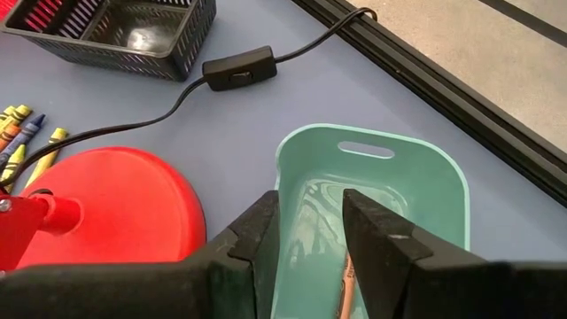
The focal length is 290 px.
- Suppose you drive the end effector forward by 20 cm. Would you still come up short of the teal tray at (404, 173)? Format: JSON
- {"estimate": false}
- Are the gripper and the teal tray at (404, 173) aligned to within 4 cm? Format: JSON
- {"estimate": false}
